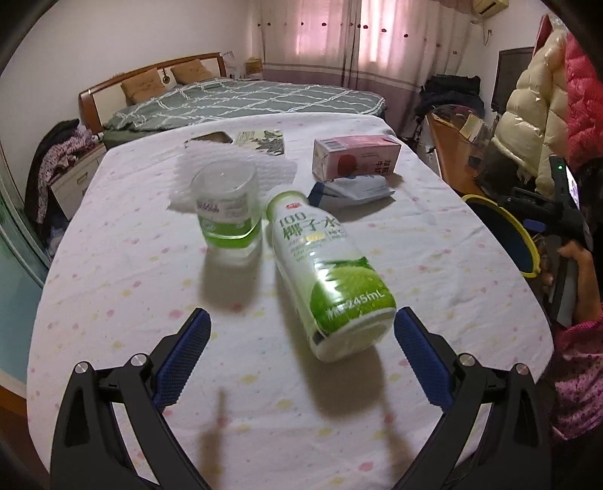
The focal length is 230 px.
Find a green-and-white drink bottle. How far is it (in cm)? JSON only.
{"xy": [328, 271], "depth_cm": 12.0}
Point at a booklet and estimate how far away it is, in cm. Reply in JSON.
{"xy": [260, 140], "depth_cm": 30.3}
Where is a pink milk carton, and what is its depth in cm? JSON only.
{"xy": [354, 156], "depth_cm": 26.6}
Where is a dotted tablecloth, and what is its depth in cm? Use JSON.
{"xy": [132, 271], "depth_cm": 18.0}
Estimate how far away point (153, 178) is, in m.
0.29
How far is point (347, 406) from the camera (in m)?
0.12
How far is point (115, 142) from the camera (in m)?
1.22
